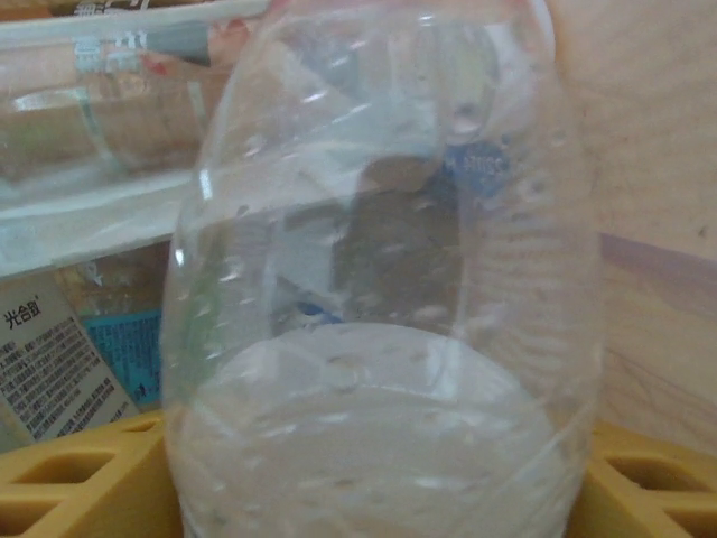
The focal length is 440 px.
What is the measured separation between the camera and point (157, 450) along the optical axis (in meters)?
0.074

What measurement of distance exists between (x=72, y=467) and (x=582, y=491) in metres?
0.082

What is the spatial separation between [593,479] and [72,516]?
0.235ft

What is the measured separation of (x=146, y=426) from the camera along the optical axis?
0.081 m

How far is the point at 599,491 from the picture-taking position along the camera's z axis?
63mm

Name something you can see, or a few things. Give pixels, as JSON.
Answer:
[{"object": "clear bottle", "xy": [369, 257]}]

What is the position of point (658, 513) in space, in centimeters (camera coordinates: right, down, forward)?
(3.8, 3.1, 5.6)

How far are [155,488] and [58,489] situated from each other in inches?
0.65

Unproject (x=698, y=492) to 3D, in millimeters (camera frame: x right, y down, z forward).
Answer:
(48, 32, 62)

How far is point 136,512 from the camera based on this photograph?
0.226ft

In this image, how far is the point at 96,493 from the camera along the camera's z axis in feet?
0.197

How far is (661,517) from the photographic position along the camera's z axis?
0.180ft

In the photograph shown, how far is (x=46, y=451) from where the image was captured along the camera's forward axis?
7.1cm

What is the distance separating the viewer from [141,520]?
7.0 centimetres
